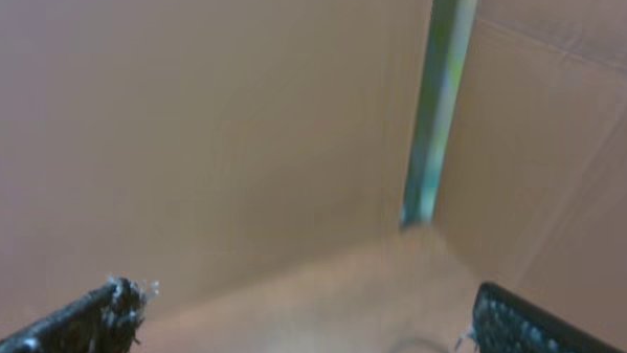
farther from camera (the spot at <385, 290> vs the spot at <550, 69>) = The spot at <385, 290>.
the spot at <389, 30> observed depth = 44.0 centimetres.
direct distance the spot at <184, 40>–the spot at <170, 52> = 2.1 centimetres.
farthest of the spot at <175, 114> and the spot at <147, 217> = The spot at <147, 217>.
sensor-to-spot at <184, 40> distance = 36.6 centimetres.
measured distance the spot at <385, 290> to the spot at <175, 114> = 48.0 centimetres.
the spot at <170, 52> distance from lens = 36.8 centimetres.
